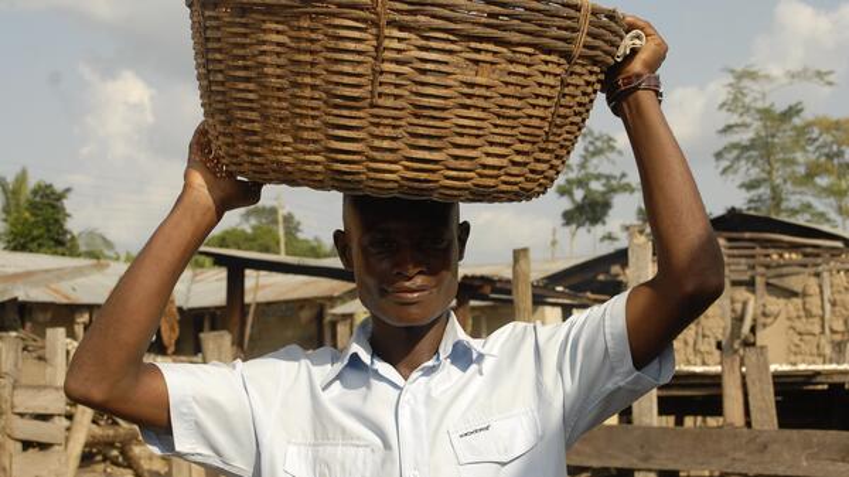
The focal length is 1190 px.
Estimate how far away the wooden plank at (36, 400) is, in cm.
798.4
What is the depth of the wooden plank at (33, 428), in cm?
792.2
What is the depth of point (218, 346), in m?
5.250
